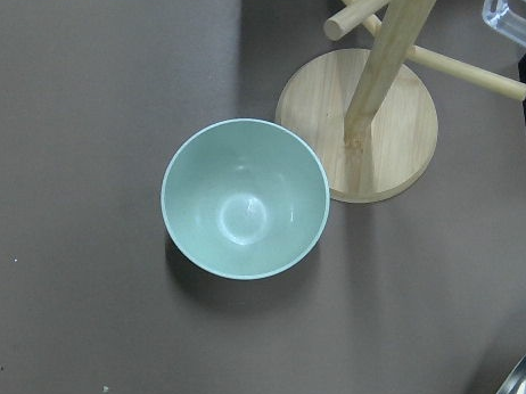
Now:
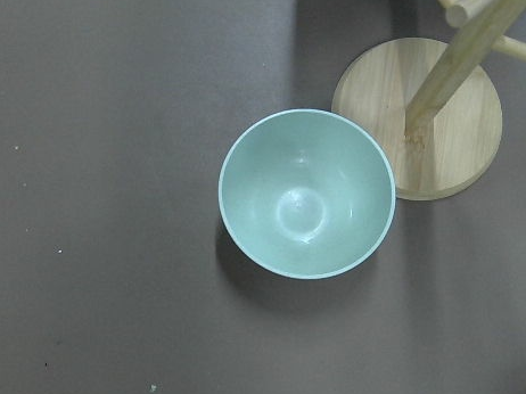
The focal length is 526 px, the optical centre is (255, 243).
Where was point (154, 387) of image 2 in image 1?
[106, 388]
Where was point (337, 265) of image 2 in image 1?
[277, 265]
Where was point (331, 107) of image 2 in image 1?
[275, 116]
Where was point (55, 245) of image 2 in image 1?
[10, 254]
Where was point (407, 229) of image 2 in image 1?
[348, 230]
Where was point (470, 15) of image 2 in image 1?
[345, 28]
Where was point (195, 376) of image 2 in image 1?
[146, 376]
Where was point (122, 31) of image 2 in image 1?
[74, 49]
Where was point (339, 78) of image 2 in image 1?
[282, 88]
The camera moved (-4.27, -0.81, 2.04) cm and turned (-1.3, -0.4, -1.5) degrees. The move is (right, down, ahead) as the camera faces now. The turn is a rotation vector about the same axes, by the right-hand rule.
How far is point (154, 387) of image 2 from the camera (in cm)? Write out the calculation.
In image 1: (106, 388)
Lens distortion: small
Without the rotation = (106, 388) rotated by (1.3, 0.4, 1.5) degrees = (107, 371)
Shift in x = 107 - 154 = -47 px
Pixels from centre = 107 - 255 = -148 px
Depth = (focal length · move right - pixels from centre · move ahead) / shift = (526 · (-4.27) - (-148) · 2.04) / (-47) = (-2246.02 - (-301.92)) / (-47) = -1944.1 / (-47) = 41.4 cm
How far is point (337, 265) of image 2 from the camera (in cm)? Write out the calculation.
In image 1: (277, 265)
Lens distortion: small
Without the rotation = (277, 265) rotated by (1.3, 0.4, 1.5) degrees = (280, 254)
Shift in x = 280 - 337 = -57 px
Pixels from centre = 280 - 255 = 25 px
Depth = (focal length · move right - pixels from centre · move ahead) / shift = (526 · (-4.27) - 25 · 2.04) / (-57) = (-2246.02 - 51) / (-57) = -2297.02 / (-57) = 40.3 cm
